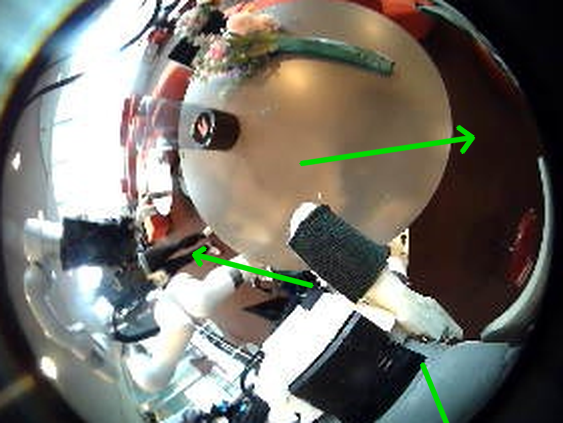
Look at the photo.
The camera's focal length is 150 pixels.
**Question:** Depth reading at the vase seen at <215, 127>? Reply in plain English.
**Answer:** 32.7 cm.

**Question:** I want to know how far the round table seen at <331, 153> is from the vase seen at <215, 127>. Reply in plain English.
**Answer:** ~28.0 cm

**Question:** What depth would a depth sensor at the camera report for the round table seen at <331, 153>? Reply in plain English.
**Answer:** Around 30.0 cm.

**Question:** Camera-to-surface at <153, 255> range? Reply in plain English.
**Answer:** I'd estimate 116.7 cm.

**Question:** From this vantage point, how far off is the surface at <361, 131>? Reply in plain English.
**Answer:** 25.9 cm, roughly.

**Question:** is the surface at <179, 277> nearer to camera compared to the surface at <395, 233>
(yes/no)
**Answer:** No.

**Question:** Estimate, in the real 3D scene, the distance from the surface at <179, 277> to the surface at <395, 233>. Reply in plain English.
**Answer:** Straight line: 59.8 cm.

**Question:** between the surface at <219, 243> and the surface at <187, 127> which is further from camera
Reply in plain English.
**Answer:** The more distant is the surface at <219, 243>.

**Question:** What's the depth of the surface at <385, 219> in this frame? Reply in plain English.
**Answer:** I'd estimate 27.4 cm.

